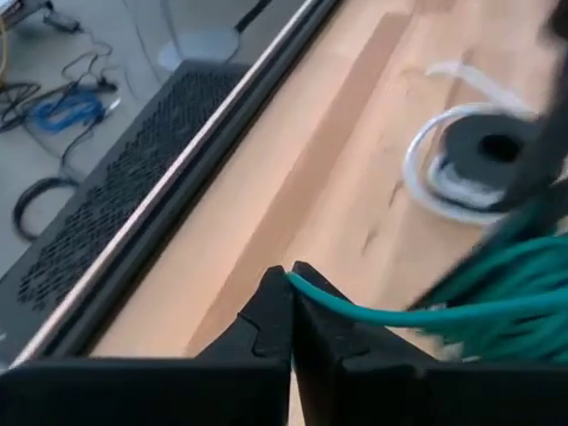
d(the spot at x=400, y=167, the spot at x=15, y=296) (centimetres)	48
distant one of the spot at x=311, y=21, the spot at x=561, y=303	spot at x=311, y=21
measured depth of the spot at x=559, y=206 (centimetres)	10
